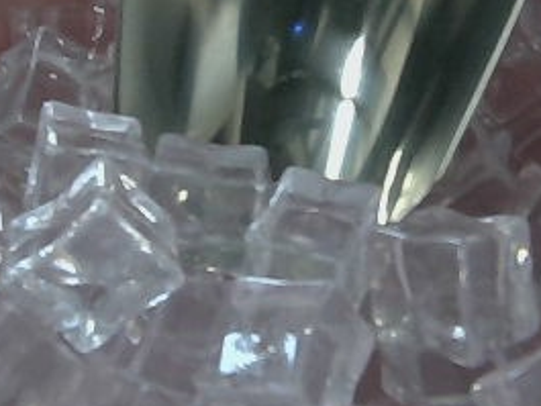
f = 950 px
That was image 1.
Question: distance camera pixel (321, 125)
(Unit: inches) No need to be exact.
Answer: Roughly 8 inches.

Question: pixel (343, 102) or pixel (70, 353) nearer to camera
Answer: Pixel (70, 353) is nearer.

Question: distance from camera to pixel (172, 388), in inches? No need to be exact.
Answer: That's 6 inches.

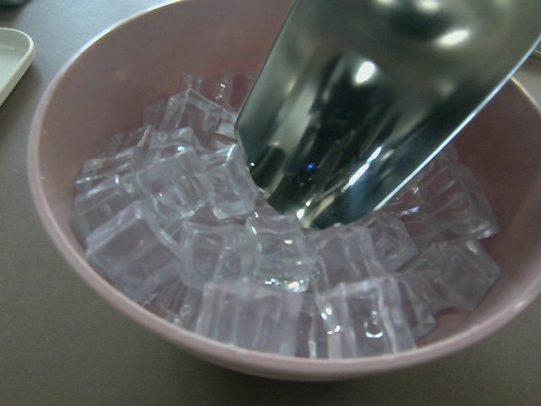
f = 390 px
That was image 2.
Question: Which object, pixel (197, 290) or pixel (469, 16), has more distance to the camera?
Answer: It would be pixel (469, 16).

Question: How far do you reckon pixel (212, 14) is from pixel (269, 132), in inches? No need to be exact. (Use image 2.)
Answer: Somewhere around 3 inches.

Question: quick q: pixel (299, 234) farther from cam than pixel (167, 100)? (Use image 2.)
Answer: nope

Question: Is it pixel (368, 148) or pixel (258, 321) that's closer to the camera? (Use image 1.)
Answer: I'd say pixel (258, 321).

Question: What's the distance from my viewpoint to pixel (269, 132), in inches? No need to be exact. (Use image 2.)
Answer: Maybe 7 inches.

